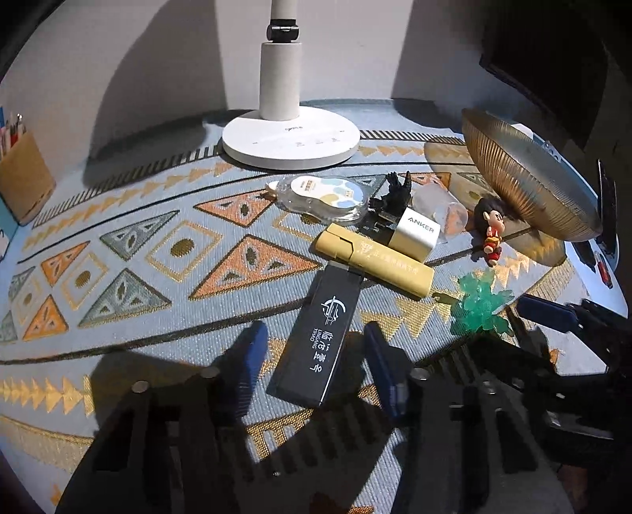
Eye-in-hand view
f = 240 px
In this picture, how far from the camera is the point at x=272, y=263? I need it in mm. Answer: Depth: 153 mm.
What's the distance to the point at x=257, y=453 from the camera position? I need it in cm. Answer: It's roughly 8.8 cm from the lens.
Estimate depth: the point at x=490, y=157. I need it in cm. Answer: Close to 18.8 cm.
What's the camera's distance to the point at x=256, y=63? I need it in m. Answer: 0.236 m or so.
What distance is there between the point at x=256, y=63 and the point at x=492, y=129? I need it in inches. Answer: Straight line: 15.3 in.
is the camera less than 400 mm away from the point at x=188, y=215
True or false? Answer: True
